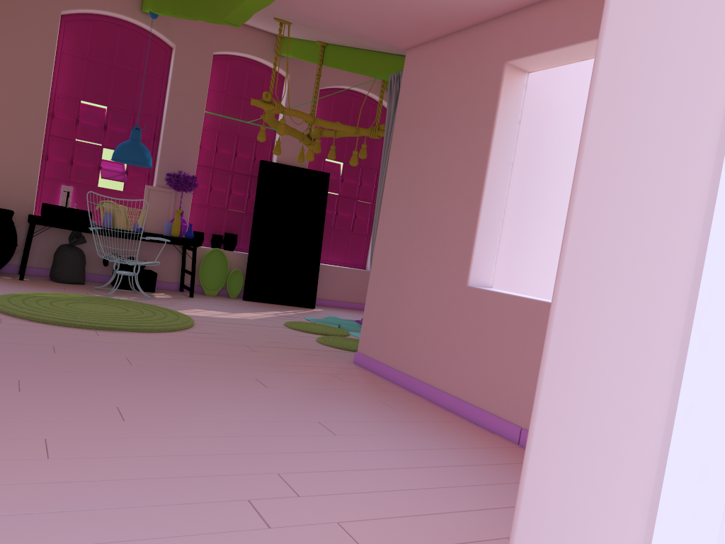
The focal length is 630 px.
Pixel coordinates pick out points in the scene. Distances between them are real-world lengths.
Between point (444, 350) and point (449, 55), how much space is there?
2414mm

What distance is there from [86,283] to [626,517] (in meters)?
8.75

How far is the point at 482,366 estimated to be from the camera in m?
4.38

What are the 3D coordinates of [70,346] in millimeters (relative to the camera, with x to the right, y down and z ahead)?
(-2191, 501, 4710)

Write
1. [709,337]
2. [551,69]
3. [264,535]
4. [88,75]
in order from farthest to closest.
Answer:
[88,75]
[551,69]
[264,535]
[709,337]

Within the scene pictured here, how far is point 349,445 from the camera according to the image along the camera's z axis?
3.43 metres

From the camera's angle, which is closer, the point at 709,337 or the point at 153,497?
the point at 709,337

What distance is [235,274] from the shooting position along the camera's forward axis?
382 inches

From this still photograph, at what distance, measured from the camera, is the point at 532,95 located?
4809 millimetres

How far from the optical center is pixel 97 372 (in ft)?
13.4

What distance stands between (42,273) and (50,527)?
24.0 ft

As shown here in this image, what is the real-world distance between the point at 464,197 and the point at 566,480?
3.97 m

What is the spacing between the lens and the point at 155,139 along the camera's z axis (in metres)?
9.25

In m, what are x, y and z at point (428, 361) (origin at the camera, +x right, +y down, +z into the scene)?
(0.52, 0.64, 4.92)

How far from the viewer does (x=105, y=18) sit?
8.74 m

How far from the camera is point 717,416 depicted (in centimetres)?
85

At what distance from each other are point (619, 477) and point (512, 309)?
3.39 meters

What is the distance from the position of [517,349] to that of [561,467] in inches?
128

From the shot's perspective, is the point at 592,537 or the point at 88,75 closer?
the point at 592,537

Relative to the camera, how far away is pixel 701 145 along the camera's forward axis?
2.66 feet

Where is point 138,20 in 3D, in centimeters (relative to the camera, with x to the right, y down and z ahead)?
(-313, -360, 876)

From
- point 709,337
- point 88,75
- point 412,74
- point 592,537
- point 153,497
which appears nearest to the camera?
point 709,337

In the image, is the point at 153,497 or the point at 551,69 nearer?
the point at 153,497
